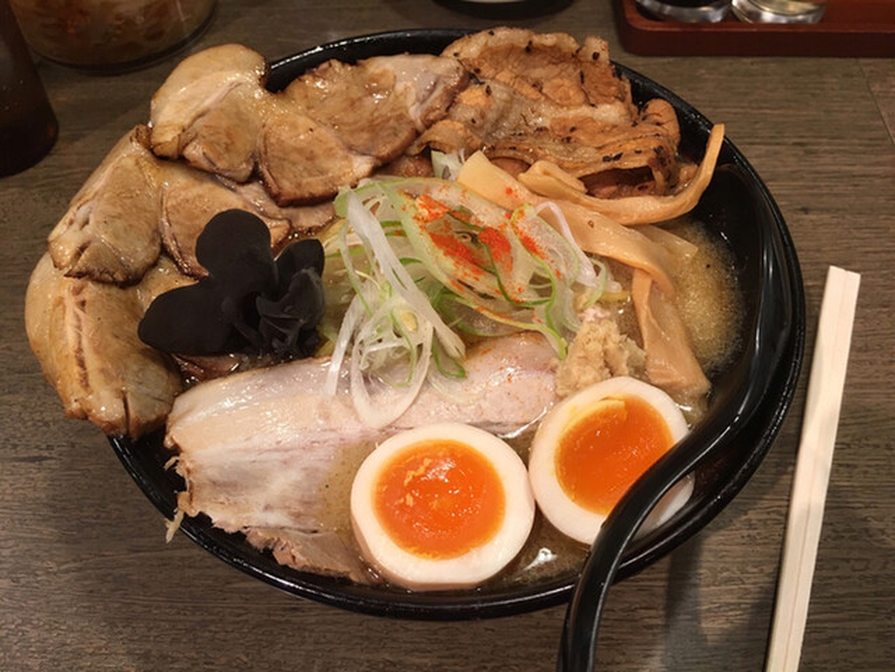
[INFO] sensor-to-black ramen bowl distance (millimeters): 291
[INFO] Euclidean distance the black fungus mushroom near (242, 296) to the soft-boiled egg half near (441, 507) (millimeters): 82
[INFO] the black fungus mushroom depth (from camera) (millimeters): 305
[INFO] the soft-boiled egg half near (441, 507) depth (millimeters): 298
